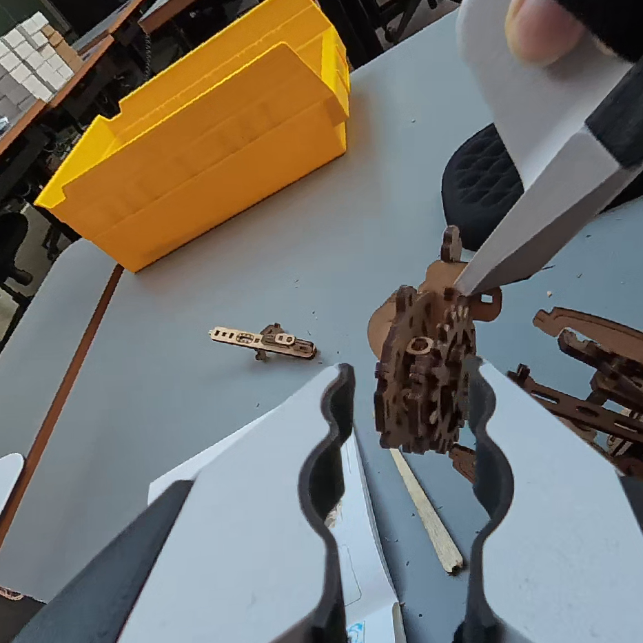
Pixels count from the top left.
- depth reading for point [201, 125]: 0.535 m.
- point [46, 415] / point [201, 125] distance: 0.284 m.
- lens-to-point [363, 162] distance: 0.518 m.
